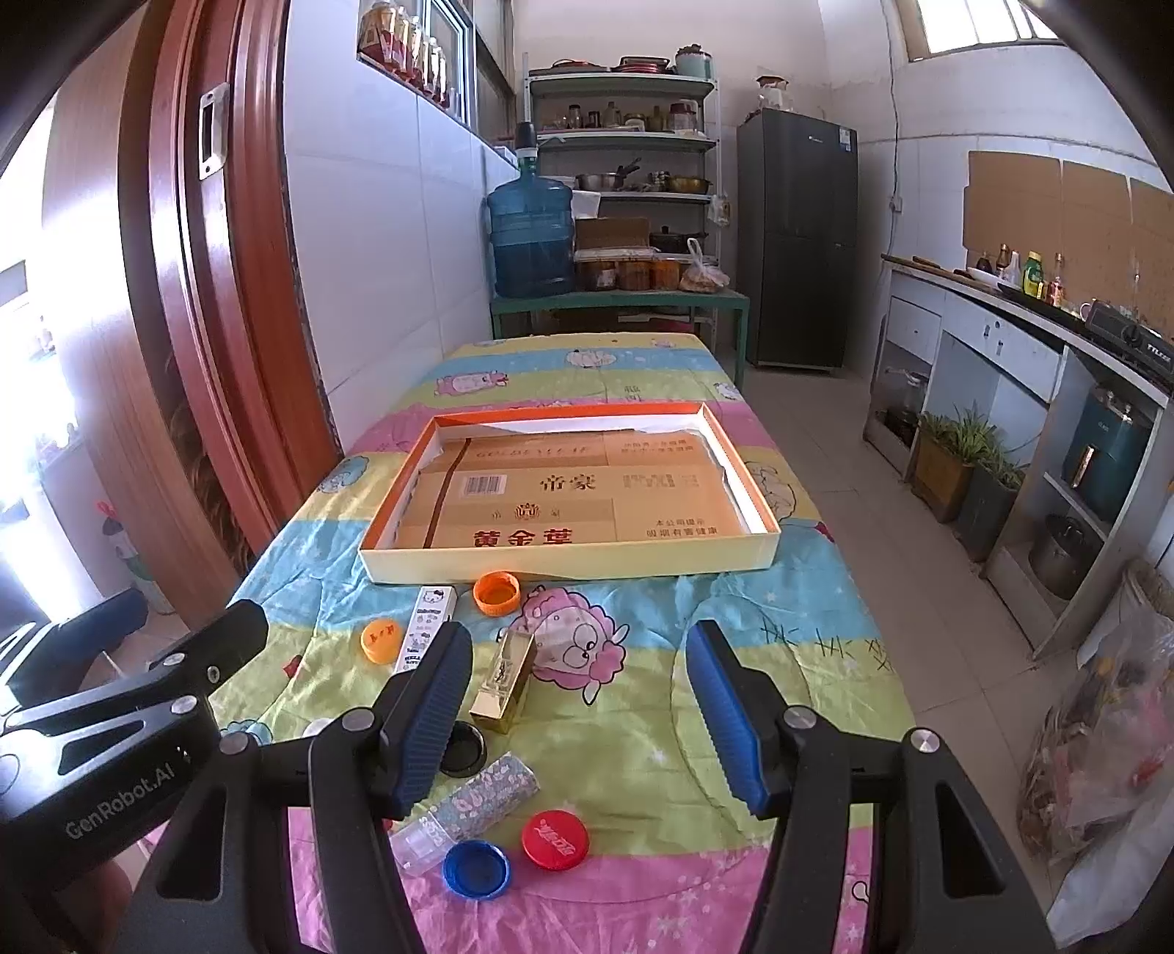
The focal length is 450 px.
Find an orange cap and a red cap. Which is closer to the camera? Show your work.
Orange cap: pixel (497, 591), depth ≈ 29.8 cm
Red cap: pixel (556, 841), depth ≈ 15.8 cm
Compare the depths: 15.8 < 29.8
Closer to the camera: red cap
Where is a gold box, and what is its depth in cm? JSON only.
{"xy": [507, 683], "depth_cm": 22.5}
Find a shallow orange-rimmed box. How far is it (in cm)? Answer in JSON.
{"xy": [573, 566], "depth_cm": 29.8}
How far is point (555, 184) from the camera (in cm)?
108.2
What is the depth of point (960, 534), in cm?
101.7
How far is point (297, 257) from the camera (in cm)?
35.3
